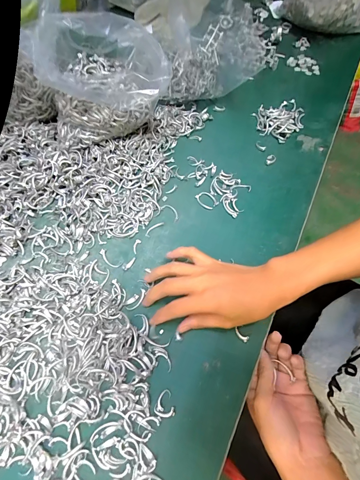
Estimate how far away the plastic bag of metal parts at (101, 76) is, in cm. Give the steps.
Edges: (34, 73), (171, 73)
Actual size ≈ 19.4 cm
Apparent size = 171 - 34 = 137 px
Focal length ≈ 280 px
Distance = focal length · actual size / apparent size = 280 · 19.4 / 137 = 39.6 cm
